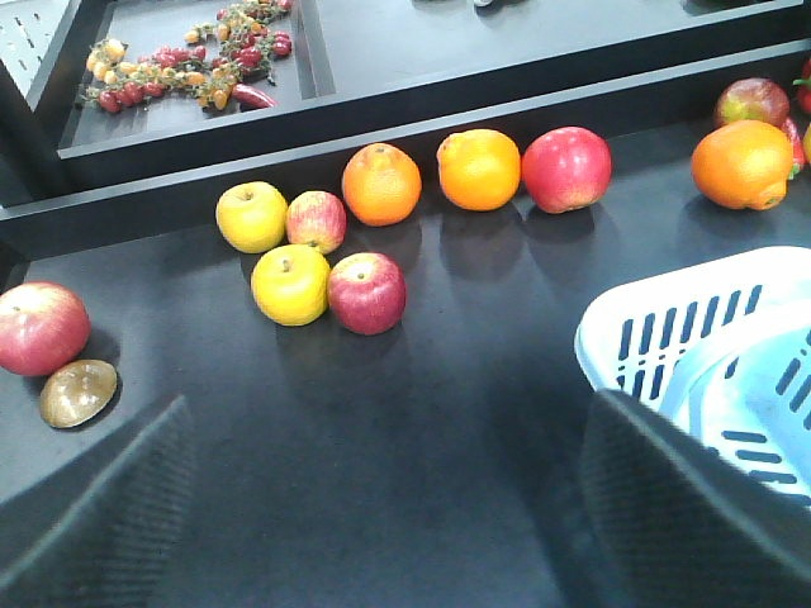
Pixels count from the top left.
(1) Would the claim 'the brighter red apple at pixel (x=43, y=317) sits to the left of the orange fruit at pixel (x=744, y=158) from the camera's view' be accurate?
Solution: yes
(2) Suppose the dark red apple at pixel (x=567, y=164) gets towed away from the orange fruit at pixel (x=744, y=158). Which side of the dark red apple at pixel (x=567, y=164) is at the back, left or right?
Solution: right
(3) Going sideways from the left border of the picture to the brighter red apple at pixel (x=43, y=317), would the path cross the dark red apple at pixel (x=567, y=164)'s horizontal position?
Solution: no
